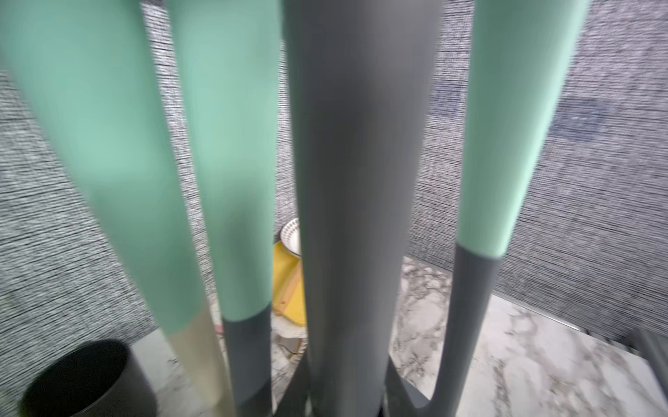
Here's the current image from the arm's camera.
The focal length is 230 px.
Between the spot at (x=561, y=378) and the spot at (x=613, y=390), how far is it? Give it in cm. ~7.3 centimeters
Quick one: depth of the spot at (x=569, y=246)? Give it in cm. Approximately 46.2 centimeters.
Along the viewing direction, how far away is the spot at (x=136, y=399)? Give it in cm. Approximately 24.4 centimeters.
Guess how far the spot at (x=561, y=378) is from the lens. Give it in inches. 14.0 inches or so.
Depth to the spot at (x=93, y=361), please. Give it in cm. It's about 25.4 centimeters away.
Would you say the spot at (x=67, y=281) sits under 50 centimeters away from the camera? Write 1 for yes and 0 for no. 1
